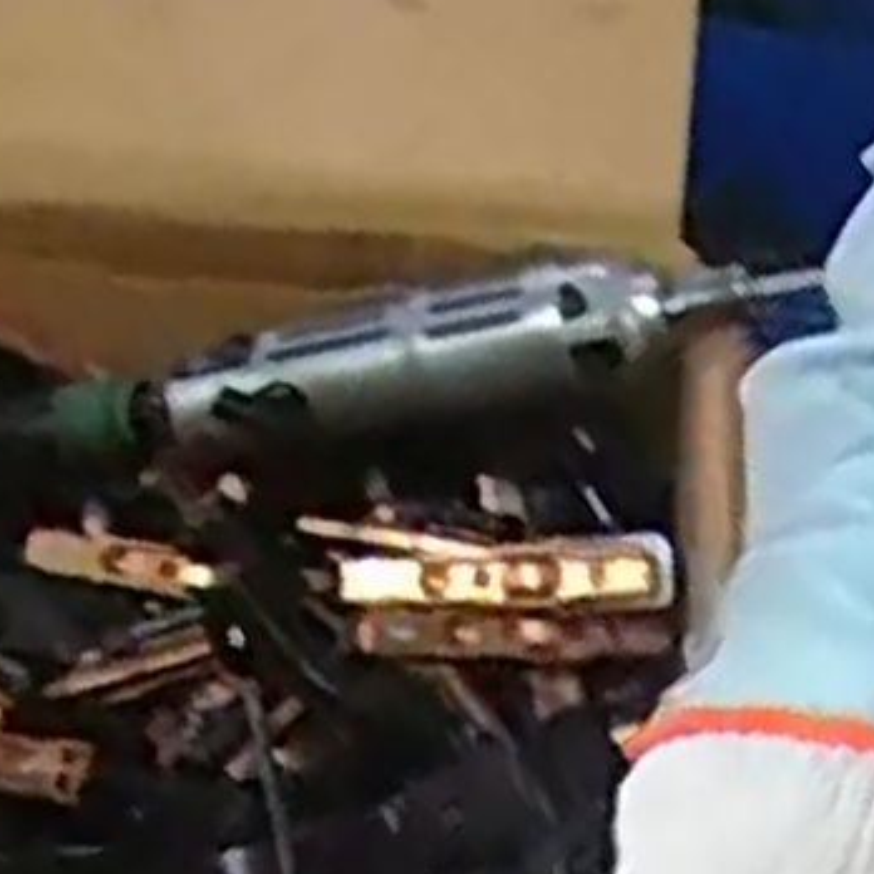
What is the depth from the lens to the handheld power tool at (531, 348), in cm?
59.8
